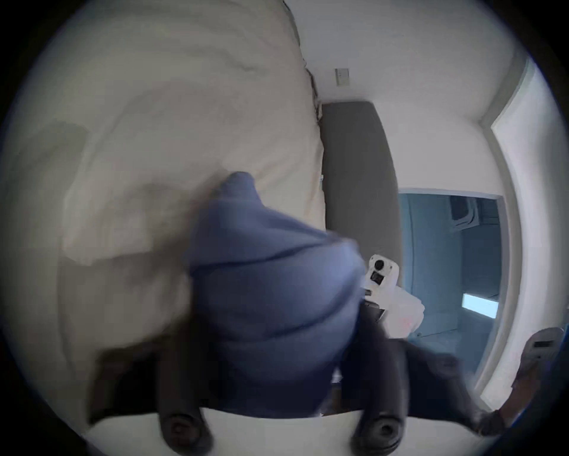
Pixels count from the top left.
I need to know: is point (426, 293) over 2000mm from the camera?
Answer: Yes.
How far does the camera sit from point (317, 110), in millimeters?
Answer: It's 1097mm away.
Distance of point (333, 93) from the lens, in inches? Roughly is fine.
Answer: Approximately 42in.
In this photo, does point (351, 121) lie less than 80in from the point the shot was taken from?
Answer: Yes.
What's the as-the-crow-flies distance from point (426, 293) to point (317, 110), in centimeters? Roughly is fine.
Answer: approx 591cm
